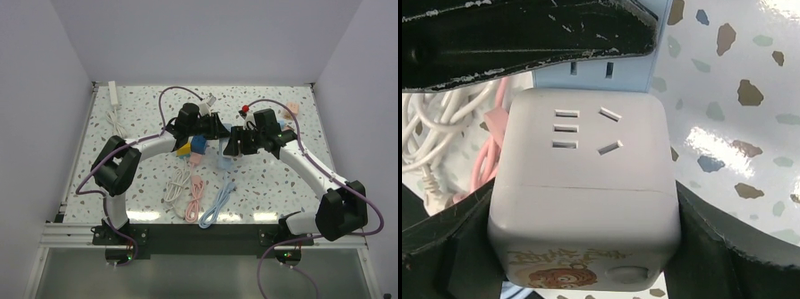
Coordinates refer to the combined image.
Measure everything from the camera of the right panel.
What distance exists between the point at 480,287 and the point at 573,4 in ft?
0.279

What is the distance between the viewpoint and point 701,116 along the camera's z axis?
0.257 m

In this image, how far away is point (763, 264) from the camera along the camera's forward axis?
0.185 feet

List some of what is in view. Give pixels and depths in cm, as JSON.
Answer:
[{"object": "white cube plug", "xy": [586, 178], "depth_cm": 10.4}]

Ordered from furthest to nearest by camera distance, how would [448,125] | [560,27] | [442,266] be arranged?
[448,125], [560,27], [442,266]

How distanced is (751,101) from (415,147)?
0.327m

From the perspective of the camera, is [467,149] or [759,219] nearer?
[759,219]

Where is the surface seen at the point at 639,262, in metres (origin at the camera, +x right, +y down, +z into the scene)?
(0.011, 0.034, 0.106)

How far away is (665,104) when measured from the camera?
26.7 centimetres

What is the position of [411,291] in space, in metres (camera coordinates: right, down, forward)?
(-0.035, 0.026, 0.063)

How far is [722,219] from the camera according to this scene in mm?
95

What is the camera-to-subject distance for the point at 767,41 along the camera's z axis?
227mm

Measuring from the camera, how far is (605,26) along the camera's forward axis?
101 mm

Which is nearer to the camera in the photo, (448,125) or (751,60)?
(751,60)

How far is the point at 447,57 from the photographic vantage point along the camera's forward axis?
0.337ft

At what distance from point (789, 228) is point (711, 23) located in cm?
15.1

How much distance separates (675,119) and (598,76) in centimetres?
15.4

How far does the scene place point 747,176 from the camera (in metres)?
0.253
